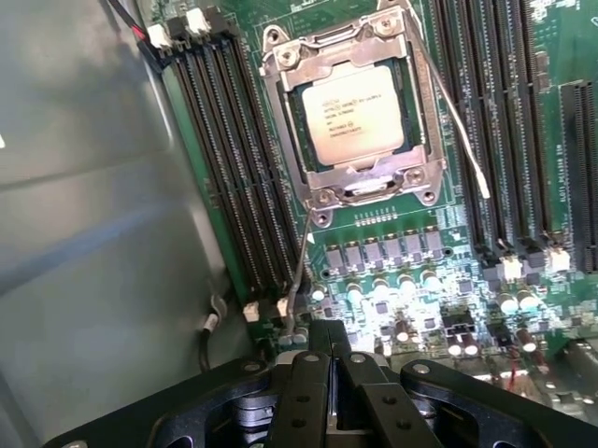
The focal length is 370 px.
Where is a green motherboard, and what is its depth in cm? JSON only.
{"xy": [411, 252], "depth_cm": 18.9}
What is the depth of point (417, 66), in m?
0.167
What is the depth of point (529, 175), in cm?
17.3
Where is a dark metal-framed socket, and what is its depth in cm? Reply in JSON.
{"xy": [280, 70], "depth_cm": 17.5}
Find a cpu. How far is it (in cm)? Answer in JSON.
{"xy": [353, 114], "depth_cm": 17.2}
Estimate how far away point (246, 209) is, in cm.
20.3
